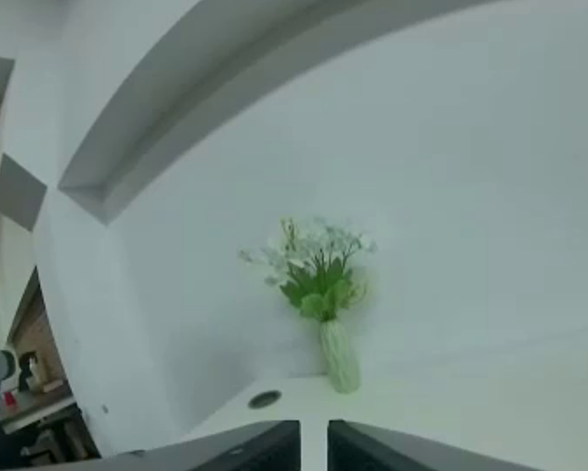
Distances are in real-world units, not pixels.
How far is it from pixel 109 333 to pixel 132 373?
0.156m

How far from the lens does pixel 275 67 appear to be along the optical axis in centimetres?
53.0

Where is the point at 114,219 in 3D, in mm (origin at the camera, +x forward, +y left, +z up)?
(855, 625, 75)

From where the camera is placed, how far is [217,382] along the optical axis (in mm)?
630

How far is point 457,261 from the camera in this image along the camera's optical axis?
1.203 feet

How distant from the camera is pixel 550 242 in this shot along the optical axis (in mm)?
297

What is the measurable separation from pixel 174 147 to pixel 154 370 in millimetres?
709

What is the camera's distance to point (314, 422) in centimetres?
32.4

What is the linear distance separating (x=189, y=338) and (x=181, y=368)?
129 mm

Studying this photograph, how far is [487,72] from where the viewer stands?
0.342 m

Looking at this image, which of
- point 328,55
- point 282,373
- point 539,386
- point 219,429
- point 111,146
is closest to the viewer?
point 539,386

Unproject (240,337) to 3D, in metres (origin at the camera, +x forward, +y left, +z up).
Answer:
(0.583, 0.129, -0.234)

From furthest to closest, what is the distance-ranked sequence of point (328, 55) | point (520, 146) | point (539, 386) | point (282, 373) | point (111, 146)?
point (111, 146) → point (282, 373) → point (328, 55) → point (520, 146) → point (539, 386)

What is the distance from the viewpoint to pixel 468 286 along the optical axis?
35.7 centimetres

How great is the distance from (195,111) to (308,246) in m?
0.529

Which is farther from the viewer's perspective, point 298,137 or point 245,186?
point 245,186

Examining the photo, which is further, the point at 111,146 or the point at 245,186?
the point at 111,146

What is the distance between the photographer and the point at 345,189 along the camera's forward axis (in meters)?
0.459

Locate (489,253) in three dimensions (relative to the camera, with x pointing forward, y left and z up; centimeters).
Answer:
(34.4, -29.7, -1.6)

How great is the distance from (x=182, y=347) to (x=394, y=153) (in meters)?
0.720

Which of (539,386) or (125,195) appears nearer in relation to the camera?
(539,386)

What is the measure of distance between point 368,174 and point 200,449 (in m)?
0.440

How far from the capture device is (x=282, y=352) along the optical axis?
20.75 inches
